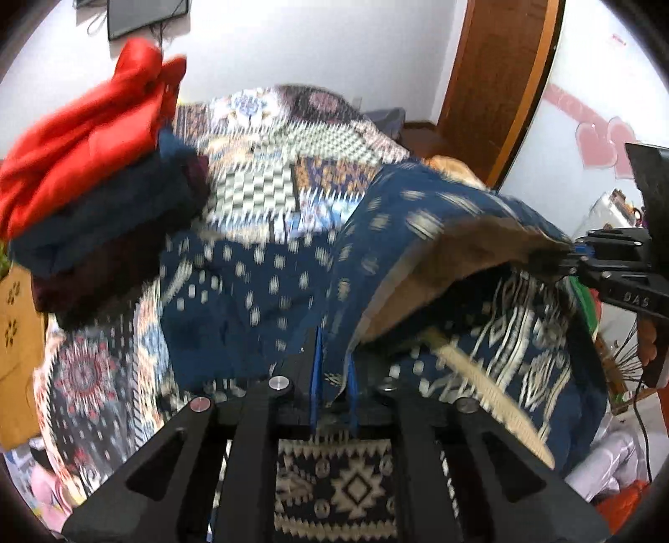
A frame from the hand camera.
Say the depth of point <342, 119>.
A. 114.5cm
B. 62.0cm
B. 62.0cm
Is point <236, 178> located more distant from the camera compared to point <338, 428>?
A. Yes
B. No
A. Yes
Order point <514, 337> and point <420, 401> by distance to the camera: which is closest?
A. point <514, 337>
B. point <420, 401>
B. point <420, 401>
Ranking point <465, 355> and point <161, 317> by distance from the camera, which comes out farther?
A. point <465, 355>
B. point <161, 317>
B. point <161, 317>
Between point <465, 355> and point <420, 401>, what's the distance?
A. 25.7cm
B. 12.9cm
B. 12.9cm
